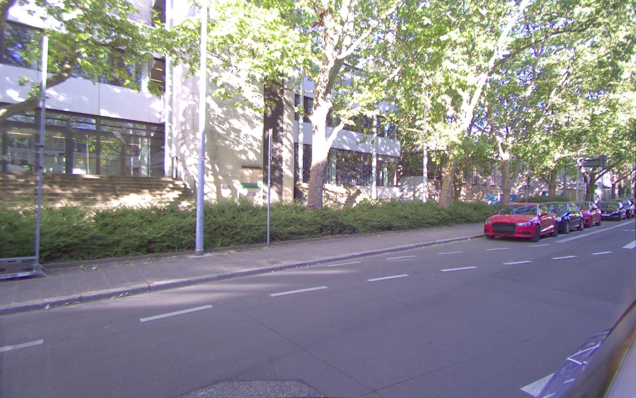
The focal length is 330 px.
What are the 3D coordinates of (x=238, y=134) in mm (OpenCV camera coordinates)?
(-4017, -3093, 17550)

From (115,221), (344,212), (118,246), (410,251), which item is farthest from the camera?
(344,212)

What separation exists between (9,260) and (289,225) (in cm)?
644

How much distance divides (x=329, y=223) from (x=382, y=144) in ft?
77.1

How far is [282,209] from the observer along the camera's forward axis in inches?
456

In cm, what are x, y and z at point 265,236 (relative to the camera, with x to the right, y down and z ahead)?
(-139, 115, 947)

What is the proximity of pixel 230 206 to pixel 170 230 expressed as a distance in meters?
2.42

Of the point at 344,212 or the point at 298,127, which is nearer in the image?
the point at 344,212

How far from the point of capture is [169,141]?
16223 mm

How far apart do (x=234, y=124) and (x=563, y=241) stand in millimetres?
15122

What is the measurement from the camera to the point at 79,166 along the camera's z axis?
19.8 meters

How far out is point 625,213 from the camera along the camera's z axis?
24.5 meters

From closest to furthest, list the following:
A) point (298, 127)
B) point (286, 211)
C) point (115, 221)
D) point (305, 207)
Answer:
point (115, 221) < point (286, 211) < point (305, 207) < point (298, 127)

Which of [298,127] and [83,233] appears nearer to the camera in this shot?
[83,233]

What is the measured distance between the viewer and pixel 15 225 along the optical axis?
671cm

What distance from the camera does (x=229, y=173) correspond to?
680 inches

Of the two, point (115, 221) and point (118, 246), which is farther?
point (115, 221)

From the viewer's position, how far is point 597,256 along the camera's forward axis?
338 inches

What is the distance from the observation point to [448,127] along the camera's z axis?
15.4 m

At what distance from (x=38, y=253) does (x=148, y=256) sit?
6.33 ft

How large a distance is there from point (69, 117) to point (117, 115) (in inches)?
210

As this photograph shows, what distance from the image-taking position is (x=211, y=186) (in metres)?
13.9

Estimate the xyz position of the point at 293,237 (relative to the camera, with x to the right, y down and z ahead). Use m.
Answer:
(-0.61, 1.24, 10.11)
